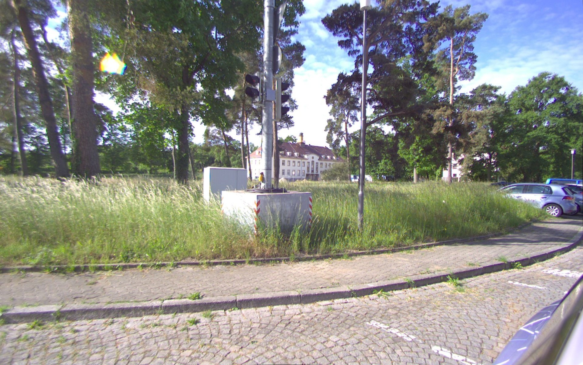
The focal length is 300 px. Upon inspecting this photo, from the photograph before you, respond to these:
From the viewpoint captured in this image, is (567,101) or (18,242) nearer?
(18,242)

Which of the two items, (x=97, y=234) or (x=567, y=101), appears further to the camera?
(x=567, y=101)

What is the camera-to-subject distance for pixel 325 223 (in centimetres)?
661

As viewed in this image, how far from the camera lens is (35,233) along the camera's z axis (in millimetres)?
5053

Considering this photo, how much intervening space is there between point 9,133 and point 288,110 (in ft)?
142

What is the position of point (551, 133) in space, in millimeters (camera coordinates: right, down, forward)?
(58015, -9475, 66178)

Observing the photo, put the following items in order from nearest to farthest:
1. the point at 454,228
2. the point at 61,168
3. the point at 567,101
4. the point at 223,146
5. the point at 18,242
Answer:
the point at 18,242 < the point at 454,228 < the point at 61,168 < the point at 223,146 < the point at 567,101

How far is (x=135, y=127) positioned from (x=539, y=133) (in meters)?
82.8

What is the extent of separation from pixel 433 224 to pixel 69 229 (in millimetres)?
7749

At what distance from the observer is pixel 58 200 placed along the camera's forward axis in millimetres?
6013

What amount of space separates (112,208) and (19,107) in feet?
149

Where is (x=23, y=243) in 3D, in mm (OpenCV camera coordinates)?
(-4258, 997, 4866)

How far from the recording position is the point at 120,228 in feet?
18.1

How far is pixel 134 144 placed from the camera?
1699cm

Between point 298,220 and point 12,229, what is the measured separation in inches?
194

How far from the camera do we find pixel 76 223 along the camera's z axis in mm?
5320

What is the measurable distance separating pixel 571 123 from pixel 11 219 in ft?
311

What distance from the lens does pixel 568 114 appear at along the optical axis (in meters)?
68.8

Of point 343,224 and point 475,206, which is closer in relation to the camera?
point 343,224

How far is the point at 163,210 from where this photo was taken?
609 cm

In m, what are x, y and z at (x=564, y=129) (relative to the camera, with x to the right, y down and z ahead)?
(67.54, -11.65, 73.51)

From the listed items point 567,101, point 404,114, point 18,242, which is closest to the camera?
point 18,242

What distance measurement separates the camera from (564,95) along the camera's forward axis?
7000cm
